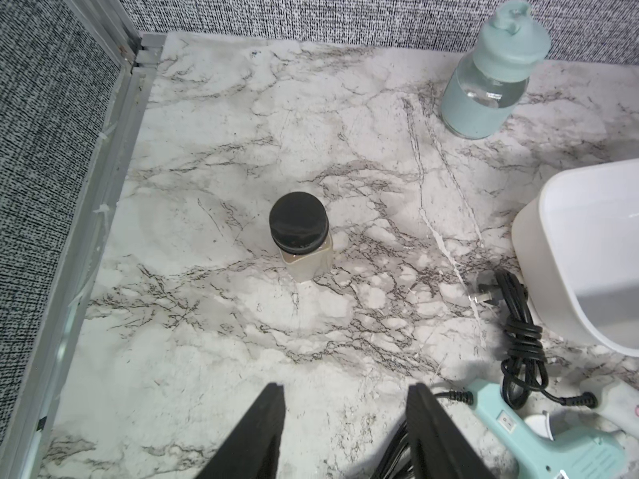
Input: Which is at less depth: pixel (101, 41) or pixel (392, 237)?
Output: pixel (392, 237)
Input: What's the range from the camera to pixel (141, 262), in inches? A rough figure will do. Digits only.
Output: 12
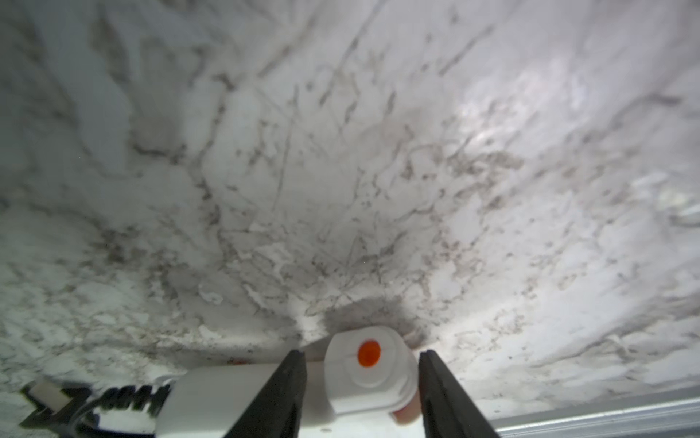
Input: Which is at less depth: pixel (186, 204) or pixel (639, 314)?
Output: pixel (186, 204)
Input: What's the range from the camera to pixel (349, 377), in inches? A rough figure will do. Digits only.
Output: 3
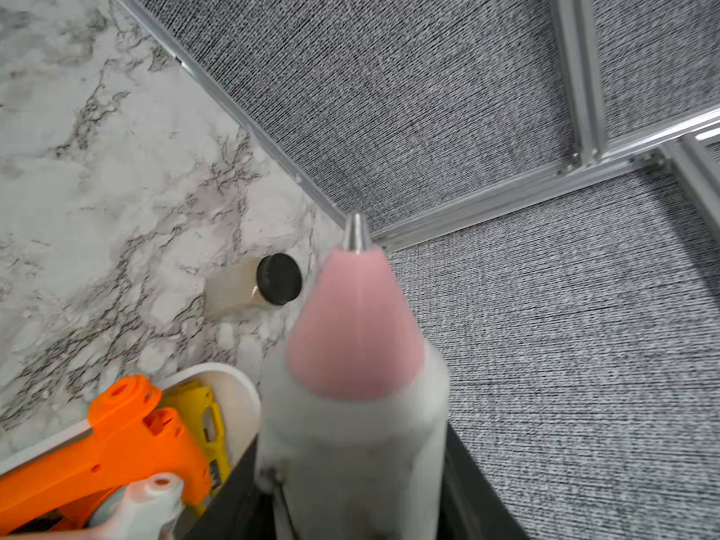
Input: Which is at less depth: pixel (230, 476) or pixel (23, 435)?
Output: pixel (230, 476)
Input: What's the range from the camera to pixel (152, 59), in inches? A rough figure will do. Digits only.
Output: 13
